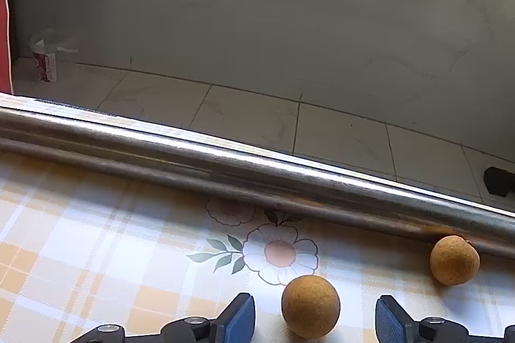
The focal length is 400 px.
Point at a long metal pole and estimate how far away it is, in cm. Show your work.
Location: (269, 180)
Opposite edges: (316, 217), (326, 168)
Size in the image = sqrt((326 - 316)^2 + (217 - 168)^2) = 50 px
Real size: about 2.7 cm
Distance from the camera = focal length * real size / size in the image = 400 * 2.7 / 50 = 21.6 cm
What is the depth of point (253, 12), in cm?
104.1
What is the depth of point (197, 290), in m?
0.170
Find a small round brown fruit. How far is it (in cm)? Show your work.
Location: (310, 299)
Opposite edges: (310, 275), (310, 338)
Size in the image = 338 - 275 = 63 px
Real size: about 2.7 cm
Distance from the camera = focal length * real size / size in the image = 400 * 2.7 / 63 = 17.1 cm
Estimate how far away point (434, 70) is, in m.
1.144
